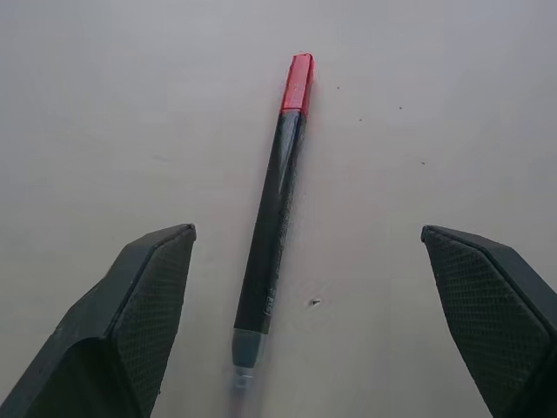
Input: Do you think the marker at (271, 222) or the red cap at (298, 83) is closer to the camera?
Output: the marker
Input: 0.9 inches of clearance, enough for the marker at (271, 222)? (Y/N)
Output: Y
